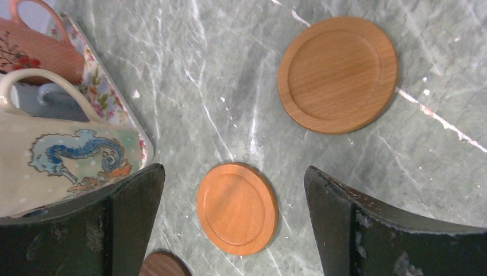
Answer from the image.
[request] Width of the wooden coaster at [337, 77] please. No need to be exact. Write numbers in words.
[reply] Eighty-eight millimetres
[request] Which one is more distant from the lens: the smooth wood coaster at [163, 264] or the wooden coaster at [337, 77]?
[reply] The smooth wood coaster
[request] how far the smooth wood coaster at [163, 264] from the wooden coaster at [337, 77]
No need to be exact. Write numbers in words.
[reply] Two hundred seventy-six millimetres
